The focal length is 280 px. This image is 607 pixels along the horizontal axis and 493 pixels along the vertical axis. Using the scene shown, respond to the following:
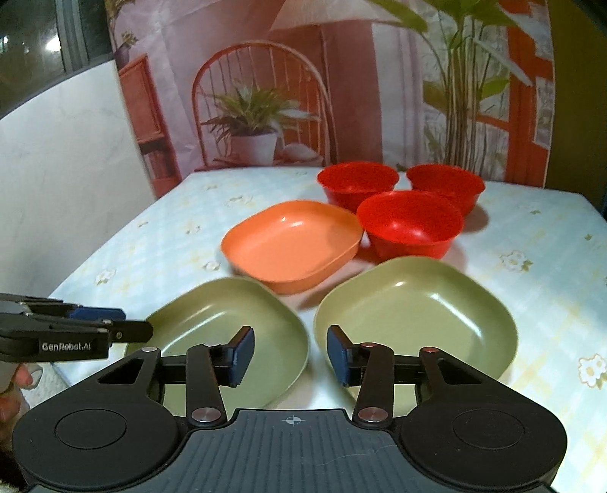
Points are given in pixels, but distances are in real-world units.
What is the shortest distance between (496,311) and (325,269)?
0.165 meters

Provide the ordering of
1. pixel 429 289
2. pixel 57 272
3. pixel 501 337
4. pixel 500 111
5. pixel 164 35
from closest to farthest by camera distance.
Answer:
pixel 501 337 < pixel 429 289 < pixel 500 111 < pixel 164 35 < pixel 57 272

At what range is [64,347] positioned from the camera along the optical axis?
0.125 metres

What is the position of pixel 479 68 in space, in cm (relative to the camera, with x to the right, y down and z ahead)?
(36.9, -38.4, 36.0)

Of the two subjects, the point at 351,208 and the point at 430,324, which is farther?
the point at 351,208

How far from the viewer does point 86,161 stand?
0.870 meters

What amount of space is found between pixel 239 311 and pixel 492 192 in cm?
46.5

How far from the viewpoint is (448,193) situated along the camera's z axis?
1.275 feet

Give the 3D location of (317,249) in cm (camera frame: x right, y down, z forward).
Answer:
(3.2, -1.8, 34.4)

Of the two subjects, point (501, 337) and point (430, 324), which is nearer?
point (501, 337)

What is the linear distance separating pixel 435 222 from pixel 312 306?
0.590ft

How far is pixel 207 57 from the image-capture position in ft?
1.924

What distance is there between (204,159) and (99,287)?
0.594 meters

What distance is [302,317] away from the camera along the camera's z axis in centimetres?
26.4

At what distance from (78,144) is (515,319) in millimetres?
1333

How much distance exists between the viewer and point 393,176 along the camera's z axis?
380mm

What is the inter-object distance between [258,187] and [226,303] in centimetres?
32.8

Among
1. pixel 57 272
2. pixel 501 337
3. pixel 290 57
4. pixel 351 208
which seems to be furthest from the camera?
pixel 57 272

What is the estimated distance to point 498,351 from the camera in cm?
17.4

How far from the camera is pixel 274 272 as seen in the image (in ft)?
1.062

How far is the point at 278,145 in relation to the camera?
68.8 cm

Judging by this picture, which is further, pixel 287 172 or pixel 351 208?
pixel 287 172

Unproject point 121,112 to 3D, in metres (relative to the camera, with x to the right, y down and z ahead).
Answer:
(-0.703, -0.631, 0.896)
